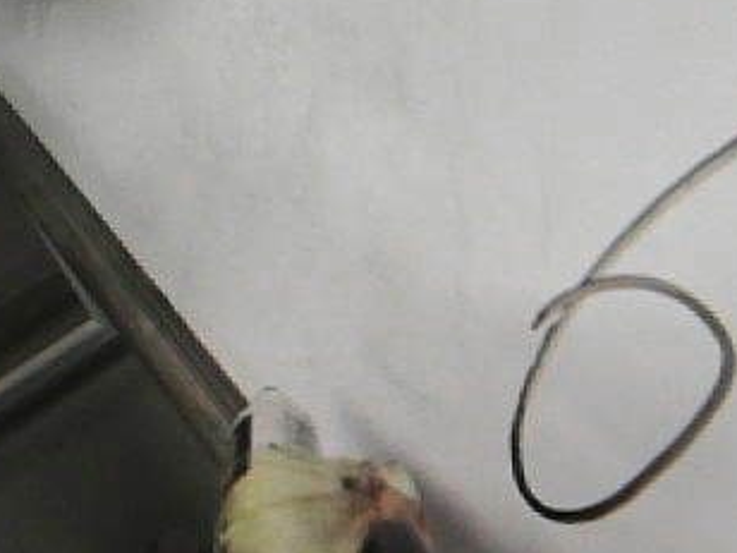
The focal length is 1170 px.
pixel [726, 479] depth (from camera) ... 8 inches
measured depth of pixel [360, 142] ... 11 inches
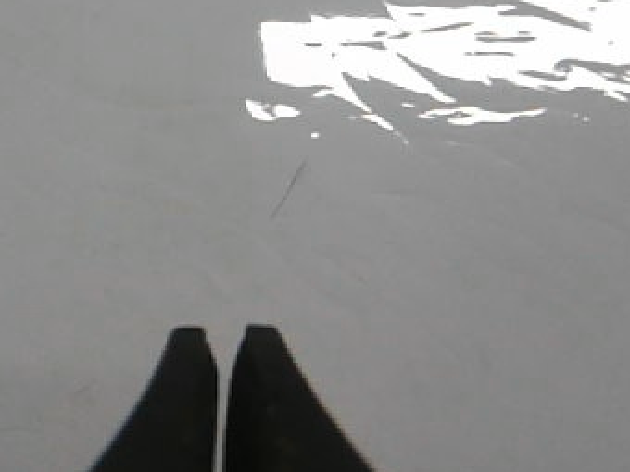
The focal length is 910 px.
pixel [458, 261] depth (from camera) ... 9 inches
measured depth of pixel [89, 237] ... 8 inches
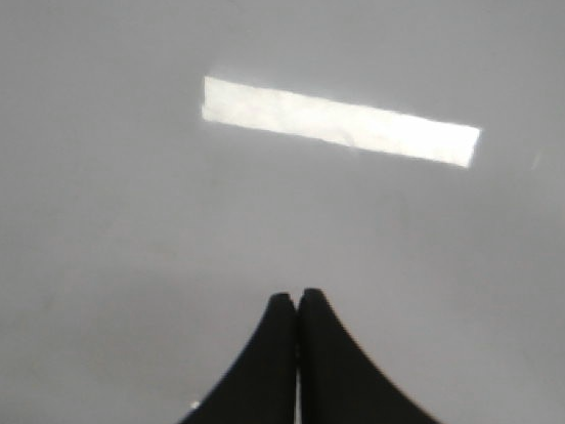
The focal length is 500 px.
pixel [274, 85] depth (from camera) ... 9 inches
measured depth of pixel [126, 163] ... 8 inches
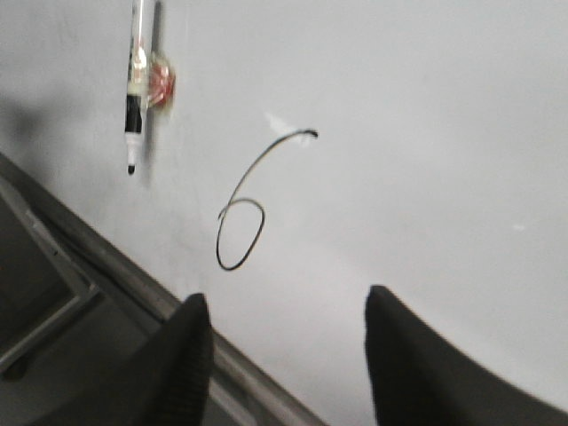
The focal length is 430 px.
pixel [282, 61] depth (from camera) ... 11 inches
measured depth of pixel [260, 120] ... 12 inches
